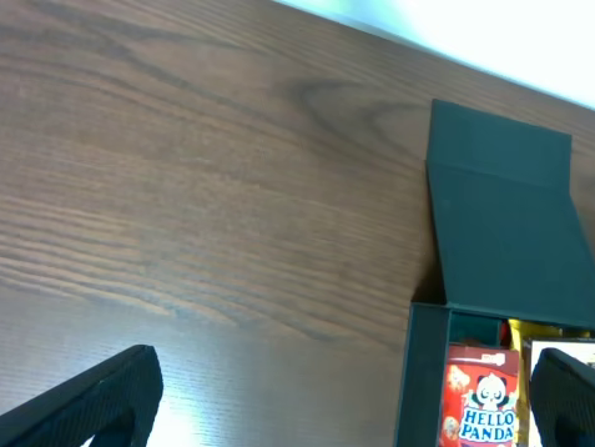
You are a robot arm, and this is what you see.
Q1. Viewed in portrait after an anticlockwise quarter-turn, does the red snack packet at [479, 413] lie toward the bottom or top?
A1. top

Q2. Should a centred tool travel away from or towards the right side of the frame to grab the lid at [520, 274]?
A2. towards

